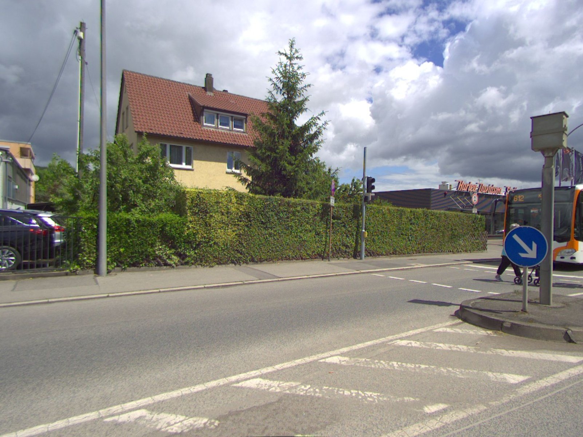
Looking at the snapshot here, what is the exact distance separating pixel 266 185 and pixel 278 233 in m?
4.79

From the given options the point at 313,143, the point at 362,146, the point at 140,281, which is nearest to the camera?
the point at 140,281

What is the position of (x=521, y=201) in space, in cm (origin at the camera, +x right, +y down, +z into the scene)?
(904, -63, 1420)

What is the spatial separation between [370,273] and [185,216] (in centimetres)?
555

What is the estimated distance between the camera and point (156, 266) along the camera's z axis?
9805 millimetres

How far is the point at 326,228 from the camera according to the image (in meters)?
13.3

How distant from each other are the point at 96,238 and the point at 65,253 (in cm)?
282

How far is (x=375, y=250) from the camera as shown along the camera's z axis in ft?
49.2

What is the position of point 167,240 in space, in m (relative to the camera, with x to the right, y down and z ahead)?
(-3.49, 0.60, 10.06)

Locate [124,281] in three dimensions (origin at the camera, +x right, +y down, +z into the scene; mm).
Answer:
(-3838, 1388, 8196)

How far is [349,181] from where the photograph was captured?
26660mm

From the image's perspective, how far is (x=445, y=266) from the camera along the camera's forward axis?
12.4m

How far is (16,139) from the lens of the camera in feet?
149

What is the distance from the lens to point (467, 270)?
11242mm

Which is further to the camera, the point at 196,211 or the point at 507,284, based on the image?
the point at 196,211

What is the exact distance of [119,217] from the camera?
9161 mm

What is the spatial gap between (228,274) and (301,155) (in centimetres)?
708

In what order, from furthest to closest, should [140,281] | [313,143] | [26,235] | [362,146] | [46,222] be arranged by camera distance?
[313,143] → [362,146] → [46,222] → [26,235] → [140,281]

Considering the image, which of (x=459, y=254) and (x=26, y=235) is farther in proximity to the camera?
(x=459, y=254)

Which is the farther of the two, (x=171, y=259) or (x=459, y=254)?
(x=459, y=254)

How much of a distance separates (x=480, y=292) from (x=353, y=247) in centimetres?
673

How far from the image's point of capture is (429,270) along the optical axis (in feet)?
37.4

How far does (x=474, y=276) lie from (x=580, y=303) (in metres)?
4.13
